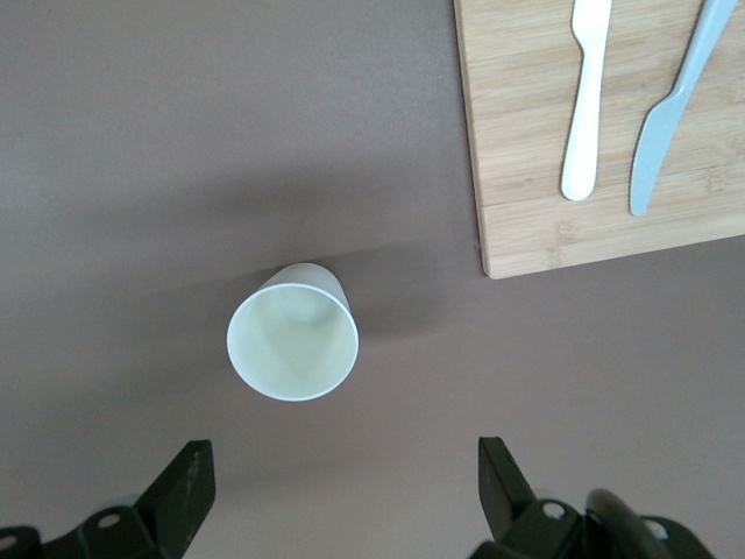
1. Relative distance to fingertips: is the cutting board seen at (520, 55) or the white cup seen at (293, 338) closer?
The white cup.
